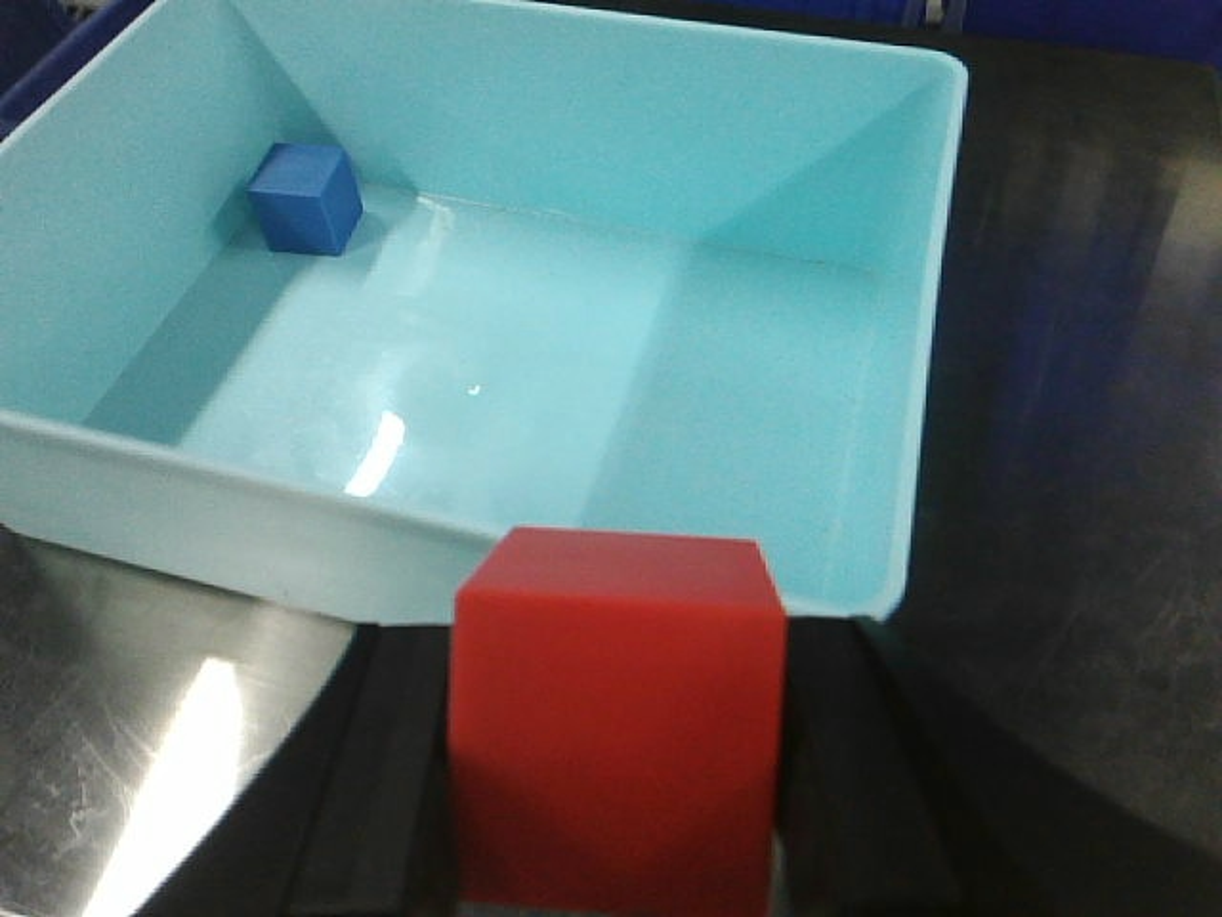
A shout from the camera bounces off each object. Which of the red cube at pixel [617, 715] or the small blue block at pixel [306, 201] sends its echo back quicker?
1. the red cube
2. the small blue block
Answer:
1
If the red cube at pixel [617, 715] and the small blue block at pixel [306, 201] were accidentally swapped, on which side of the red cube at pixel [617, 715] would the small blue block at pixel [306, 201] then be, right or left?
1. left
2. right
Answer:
2
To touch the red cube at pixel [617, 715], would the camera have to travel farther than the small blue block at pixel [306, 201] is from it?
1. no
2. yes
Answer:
1
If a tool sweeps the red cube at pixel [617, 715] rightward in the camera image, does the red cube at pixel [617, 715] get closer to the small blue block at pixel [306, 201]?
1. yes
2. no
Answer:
2
